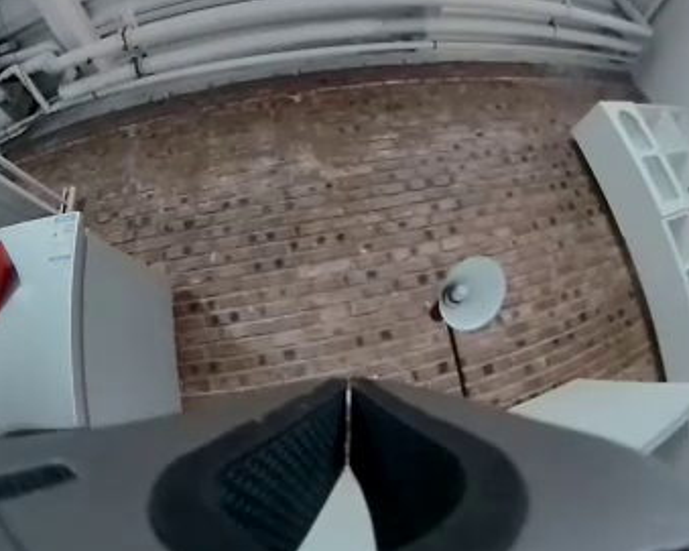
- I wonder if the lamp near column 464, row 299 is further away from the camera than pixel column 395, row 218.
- Nope.
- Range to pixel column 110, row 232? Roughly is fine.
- 1.2 metres.
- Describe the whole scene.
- The view shows a room with a brown brick wall and white pipes running overhead. A tall white appliance-like cabinet stands on the left, a lamp with a pale shade is in front of the wall, and a white shelving unit is on the right. The dark gripper fingers are at the bottom of the view, with nothing clearly held between them.
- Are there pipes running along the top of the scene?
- Yes, several pale pipes
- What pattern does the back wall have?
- Rows of bricks, some darker
